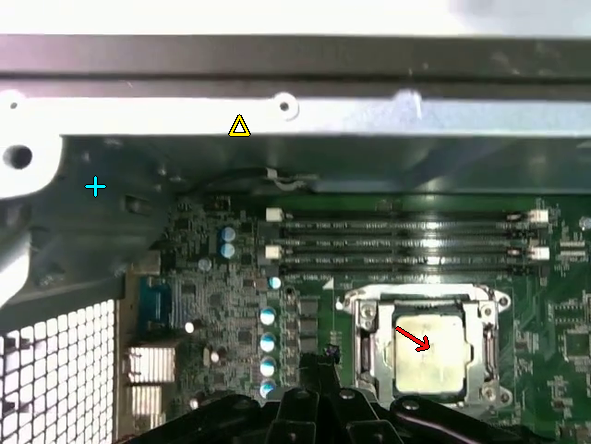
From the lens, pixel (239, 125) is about 0.068 m away.
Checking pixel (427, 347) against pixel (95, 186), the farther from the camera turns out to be pixel (427, 347).
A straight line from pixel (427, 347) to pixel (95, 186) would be 0.186 m long.
